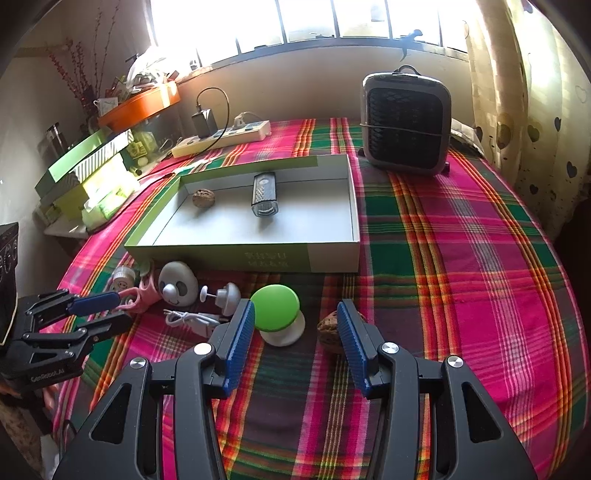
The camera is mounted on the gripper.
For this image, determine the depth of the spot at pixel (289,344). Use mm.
It's about 146 millimetres away.
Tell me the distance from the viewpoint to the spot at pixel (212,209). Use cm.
The spot at pixel (212,209) sits about 27.5 centimetres away.
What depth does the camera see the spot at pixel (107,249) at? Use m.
Approximately 0.276 metres.
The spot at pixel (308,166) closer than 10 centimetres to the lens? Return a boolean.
False
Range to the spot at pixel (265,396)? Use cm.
Its depth is about 12.3 centimetres.
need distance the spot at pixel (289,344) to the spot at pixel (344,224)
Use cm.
Around 12.4 centimetres, point to point.
